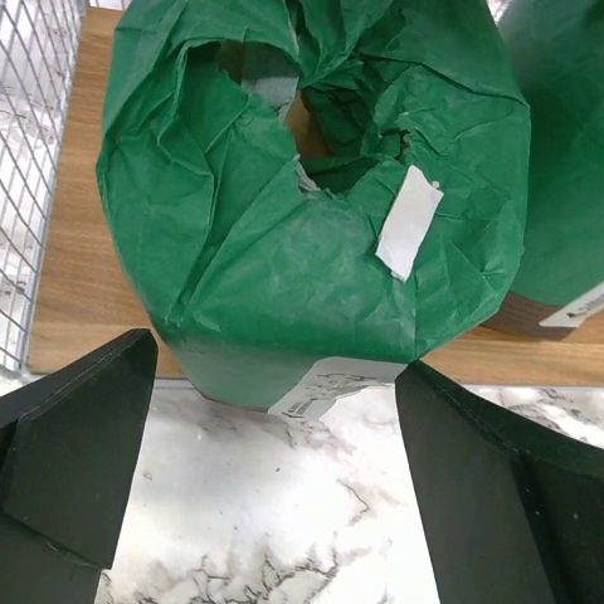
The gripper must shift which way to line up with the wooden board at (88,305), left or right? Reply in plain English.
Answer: In the photo, the wooden board at (88,305) is found to the left of the gripper.
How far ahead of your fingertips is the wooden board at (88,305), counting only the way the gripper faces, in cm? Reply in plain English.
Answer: Counting only the direction the gripper points, the wooden board at (88,305) is ahead of the jaw tips by 5.0 cm.
